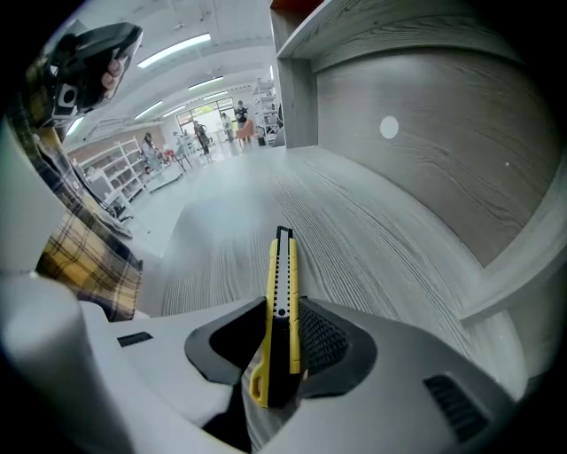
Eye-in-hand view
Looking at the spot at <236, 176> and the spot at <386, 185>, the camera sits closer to the spot at <386, 185>.
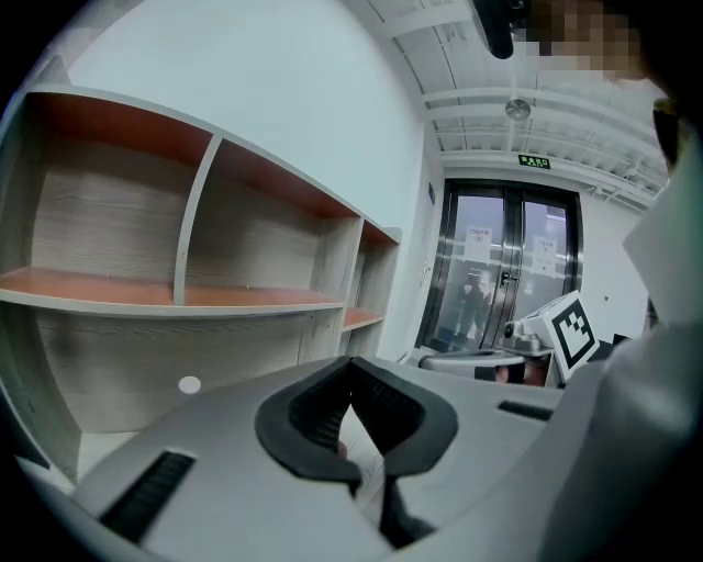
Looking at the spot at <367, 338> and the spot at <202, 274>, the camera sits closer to the spot at <202, 274>.
